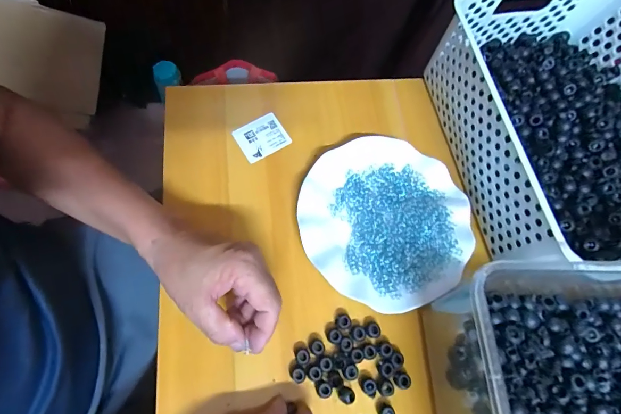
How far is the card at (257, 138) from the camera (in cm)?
44.9
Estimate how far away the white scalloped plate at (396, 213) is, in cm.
40.3
